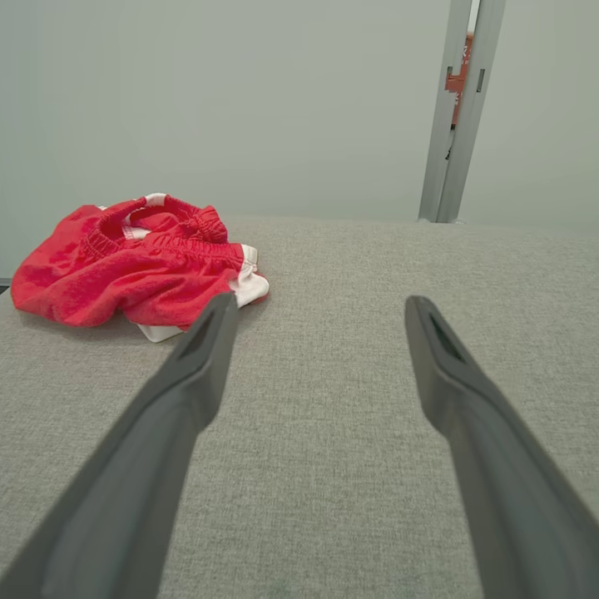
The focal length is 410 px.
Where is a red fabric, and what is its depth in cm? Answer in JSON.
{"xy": [96, 273], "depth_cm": 27.4}
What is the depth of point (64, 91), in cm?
66.6
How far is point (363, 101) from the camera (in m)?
0.66
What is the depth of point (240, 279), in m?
0.30
